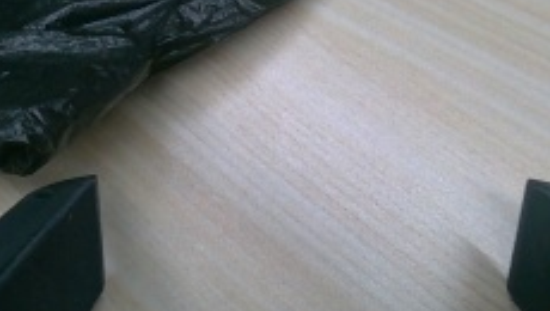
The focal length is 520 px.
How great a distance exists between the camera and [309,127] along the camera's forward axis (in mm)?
147

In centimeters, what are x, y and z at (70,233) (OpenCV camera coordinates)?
(-3.3, 1.2, 8.2)

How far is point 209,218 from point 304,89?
0.152 feet

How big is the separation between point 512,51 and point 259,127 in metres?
0.076

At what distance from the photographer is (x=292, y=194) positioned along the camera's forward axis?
139 millimetres

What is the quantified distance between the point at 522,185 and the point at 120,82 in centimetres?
10.4

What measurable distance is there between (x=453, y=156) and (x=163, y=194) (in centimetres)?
7.9

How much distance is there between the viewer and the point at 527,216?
9.5cm

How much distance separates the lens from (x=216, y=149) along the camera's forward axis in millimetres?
144

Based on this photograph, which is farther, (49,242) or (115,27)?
(115,27)

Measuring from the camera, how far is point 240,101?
148 mm

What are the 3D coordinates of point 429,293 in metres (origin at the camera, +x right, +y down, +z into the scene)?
(0.038, 0.034, 0.128)

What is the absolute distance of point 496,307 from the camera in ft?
0.413

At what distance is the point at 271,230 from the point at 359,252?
0.023 m

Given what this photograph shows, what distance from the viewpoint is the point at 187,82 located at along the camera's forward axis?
0.149 meters

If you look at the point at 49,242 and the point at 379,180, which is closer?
the point at 49,242

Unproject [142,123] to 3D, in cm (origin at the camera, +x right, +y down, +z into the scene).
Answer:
(-3.7, -0.9, 14.5)

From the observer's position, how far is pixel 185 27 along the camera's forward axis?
0.443ft

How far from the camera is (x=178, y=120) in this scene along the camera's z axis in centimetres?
14.6

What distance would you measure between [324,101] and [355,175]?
24mm
